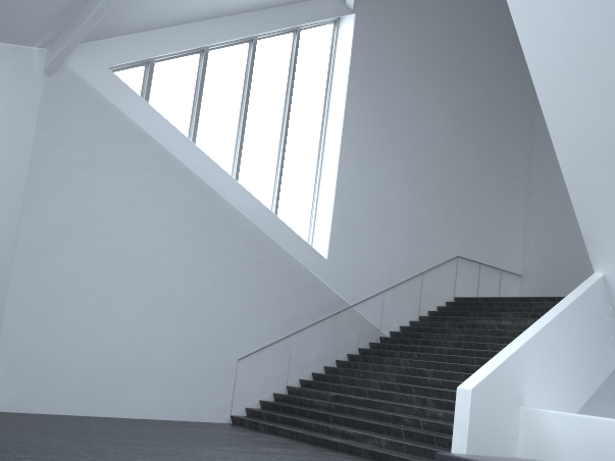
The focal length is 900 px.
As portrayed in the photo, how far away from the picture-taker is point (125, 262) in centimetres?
1632

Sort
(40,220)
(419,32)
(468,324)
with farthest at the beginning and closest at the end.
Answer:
(419,32) > (468,324) > (40,220)

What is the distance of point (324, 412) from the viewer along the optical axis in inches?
662

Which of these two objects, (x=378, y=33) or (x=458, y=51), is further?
(x=458, y=51)

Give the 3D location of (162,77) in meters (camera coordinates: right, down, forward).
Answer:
(-2.85, -3.03, 17.75)

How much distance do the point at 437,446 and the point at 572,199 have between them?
540 cm

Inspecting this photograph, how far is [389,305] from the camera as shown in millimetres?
21978

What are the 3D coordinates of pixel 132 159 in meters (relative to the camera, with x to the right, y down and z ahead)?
(-3.20, -1.29, 16.44)

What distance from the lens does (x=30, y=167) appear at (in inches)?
588

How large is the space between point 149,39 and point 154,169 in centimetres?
243

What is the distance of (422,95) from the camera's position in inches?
911

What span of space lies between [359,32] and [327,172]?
348 cm

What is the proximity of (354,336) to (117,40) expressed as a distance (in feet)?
28.9

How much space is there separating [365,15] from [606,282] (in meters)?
8.50

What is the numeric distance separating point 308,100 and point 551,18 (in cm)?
828

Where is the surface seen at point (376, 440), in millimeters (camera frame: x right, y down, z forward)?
(1110, 3352, 14562)

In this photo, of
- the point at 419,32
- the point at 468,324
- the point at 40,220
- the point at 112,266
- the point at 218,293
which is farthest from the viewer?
the point at 419,32

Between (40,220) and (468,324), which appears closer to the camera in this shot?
(40,220)

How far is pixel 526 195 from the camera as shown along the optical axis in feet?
88.5

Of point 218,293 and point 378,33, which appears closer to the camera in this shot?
point 218,293

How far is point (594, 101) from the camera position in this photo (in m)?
14.0

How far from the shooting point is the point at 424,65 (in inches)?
915

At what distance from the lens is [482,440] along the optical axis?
12.8 m
